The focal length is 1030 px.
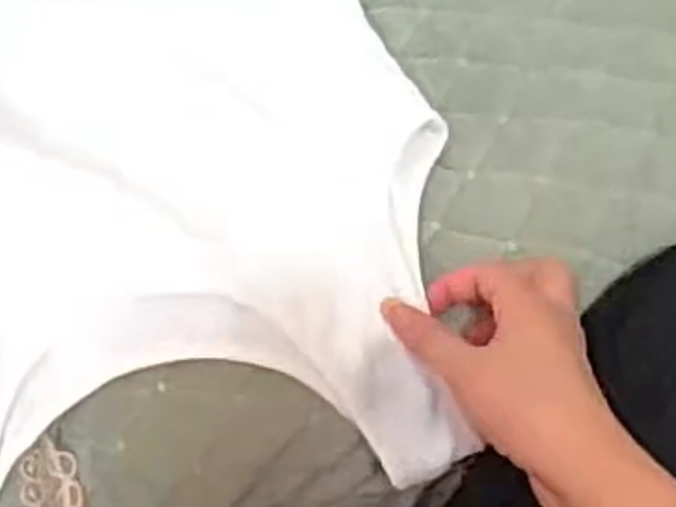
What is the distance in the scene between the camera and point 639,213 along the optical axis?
0.567 m

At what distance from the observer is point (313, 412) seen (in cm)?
51.7

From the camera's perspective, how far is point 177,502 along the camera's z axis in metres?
0.511

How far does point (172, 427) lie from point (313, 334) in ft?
0.274

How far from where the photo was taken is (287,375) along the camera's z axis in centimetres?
51.0

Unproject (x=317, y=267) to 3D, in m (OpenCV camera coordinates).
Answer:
(-0.011, 0.007, 0.514)

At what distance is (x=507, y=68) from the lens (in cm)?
60.8

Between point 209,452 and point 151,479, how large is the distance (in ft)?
0.104

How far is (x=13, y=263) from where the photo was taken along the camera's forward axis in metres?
0.520

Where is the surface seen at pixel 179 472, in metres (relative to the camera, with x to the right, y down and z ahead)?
(-0.079, 0.108, 0.507)

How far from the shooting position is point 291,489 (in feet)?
1.788

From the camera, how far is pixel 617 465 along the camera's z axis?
41.3 centimetres

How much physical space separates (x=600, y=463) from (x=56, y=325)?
26.0 centimetres

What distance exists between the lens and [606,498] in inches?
15.99

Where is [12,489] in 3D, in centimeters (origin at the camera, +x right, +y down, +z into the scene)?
(-15.6, 11.3, 48.1)

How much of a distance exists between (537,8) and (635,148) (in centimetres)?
11.1
